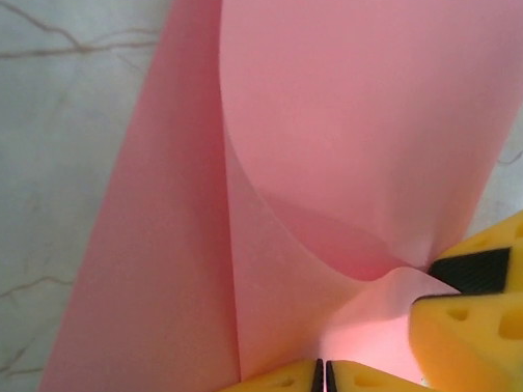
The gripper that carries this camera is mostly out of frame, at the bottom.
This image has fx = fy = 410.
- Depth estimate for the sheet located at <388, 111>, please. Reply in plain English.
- Around 3.3 inches.
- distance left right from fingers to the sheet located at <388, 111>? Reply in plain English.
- That's 0.5 inches right.
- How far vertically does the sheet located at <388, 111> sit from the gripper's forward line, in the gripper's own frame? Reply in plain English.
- Nudge it 2.2 inches up.
